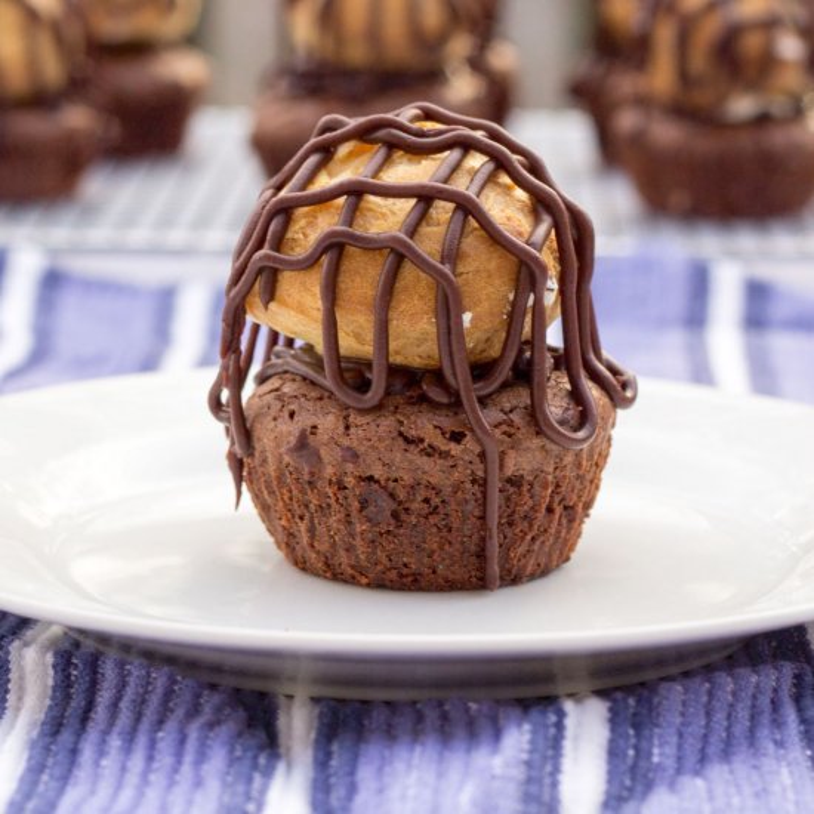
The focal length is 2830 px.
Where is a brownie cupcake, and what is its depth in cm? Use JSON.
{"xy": [415, 357], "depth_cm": 52.7}
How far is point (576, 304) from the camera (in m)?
0.536
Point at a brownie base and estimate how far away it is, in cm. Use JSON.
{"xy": [416, 486], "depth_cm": 53.1}
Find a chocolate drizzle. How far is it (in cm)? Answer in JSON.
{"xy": [450, 308], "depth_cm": 51.4}
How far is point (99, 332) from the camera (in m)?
0.786
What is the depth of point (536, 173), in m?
0.535
